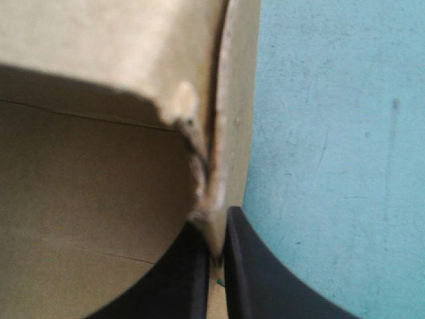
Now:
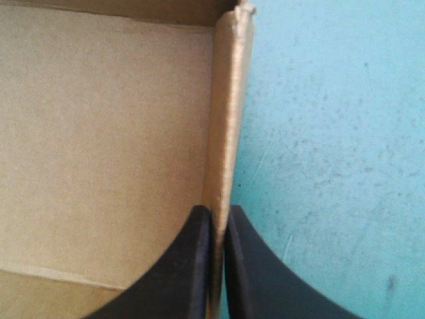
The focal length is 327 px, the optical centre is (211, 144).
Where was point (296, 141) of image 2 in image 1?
[311, 15]
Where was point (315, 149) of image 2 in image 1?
[324, 18]
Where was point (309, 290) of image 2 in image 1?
on the gripper
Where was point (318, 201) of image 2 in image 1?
[331, 51]
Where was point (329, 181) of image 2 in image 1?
[337, 38]
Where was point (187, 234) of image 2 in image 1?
on the gripper
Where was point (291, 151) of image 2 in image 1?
[308, 21]
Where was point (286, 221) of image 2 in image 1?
[309, 67]
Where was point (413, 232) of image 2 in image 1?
[404, 66]
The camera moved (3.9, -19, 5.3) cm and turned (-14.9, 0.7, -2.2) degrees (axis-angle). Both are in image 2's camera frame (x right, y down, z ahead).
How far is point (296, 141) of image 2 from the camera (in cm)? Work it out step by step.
Same point in image 1: (311, 15)
Lens distortion: small
With the camera's turn undone = (311, 15) rotated by (14.9, -0.7, 2.2) degrees = (329, -92)
Shift in y = -92 - 141 = -233 px
Pixels from centre = -92 - 144 = -236 px
Depth = (focal length * move down - pixels from centre * move ahead) / shift = (327 * (-19) - (-236) * 5.3) / (-233) = (-6213 - (-1250.8)) / (-233) = -4962.2 / (-233) = 21.3 cm
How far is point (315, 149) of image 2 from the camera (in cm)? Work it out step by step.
Same point in image 1: (324, 18)
Lens distortion: small
With the camera's turn undone = (324, 18) rotated by (14.9, -0.7, 2.2) degrees = (343, -87)
Shift in y = -87 - 149 = -236 px
Pixels from centre = -87 - 144 = -231 px
Depth = (focal length * move down - pixels from centre * move ahead) / shift = (327 * (-19) - (-231) * 5.3) / (-236) = (-6213 - (-1224.3)) / (-236) = -4988.7 / (-236) = 21.1 cm
